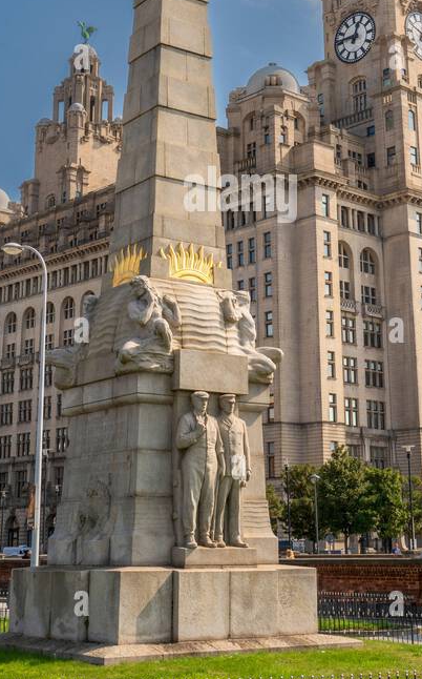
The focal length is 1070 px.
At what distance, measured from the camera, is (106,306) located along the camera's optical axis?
64.6 feet

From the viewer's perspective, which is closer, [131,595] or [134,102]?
[131,595]

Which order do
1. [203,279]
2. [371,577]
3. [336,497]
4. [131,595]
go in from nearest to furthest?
[131,595] < [203,279] < [371,577] < [336,497]

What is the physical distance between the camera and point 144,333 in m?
18.1

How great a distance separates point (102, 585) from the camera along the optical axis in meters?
17.0

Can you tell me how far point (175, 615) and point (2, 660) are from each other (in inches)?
107

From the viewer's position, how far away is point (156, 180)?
19878 mm

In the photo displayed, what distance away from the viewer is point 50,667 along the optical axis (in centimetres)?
1565

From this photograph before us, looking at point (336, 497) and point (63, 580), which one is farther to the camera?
point (336, 497)

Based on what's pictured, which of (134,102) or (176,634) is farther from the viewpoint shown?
(134,102)

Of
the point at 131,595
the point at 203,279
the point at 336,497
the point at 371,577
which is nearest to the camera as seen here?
the point at 131,595

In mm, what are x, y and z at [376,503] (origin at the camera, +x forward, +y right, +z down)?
(73005, 11187, 11011)

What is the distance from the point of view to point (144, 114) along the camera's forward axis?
818 inches

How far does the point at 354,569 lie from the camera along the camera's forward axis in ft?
105

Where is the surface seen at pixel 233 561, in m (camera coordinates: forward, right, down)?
(17.97, 0.38, 3.63)

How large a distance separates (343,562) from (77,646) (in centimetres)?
1686

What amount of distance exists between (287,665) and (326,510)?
189ft

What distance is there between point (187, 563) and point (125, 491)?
1.56 metres

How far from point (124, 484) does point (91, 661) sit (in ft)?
10.1

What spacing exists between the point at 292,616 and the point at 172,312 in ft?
17.9

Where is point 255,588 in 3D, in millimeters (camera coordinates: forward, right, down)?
(17811, 735, 4021)

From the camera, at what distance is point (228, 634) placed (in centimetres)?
1736

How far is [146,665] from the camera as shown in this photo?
15431mm
